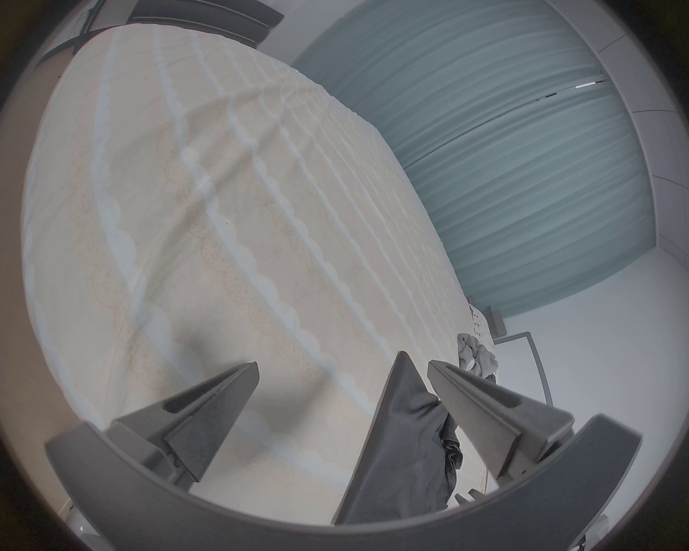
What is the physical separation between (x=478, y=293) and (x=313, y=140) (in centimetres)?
184.6

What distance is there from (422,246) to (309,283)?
53.7cm

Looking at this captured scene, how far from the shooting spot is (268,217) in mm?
164

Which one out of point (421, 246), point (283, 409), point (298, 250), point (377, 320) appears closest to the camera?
point (283, 409)

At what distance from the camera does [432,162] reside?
1205 mm

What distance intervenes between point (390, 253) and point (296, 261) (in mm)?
226

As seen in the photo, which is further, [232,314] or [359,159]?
[359,159]

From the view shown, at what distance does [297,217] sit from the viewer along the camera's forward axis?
193 mm

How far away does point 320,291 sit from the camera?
0.601 feet

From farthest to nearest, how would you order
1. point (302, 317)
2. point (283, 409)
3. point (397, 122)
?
point (397, 122), point (302, 317), point (283, 409)

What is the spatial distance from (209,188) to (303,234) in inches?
3.94

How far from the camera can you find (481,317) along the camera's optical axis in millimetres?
1203

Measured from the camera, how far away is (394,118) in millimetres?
1152

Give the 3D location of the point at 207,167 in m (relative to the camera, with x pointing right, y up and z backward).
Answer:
(-0.119, 0.095, -0.124)

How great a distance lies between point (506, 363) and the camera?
106.7 centimetres

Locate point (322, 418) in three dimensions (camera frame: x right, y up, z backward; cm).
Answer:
(-1.8, -11.9, -13.1)

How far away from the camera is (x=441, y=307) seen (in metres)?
0.54

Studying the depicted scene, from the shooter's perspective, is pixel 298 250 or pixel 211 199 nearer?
pixel 211 199

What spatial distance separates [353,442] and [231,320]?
6.18 inches

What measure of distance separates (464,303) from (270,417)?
1.27m

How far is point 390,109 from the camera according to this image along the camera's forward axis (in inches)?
44.30

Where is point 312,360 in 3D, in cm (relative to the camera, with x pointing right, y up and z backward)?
(-2.6, -7.1, -14.8)

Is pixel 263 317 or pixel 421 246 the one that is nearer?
pixel 263 317
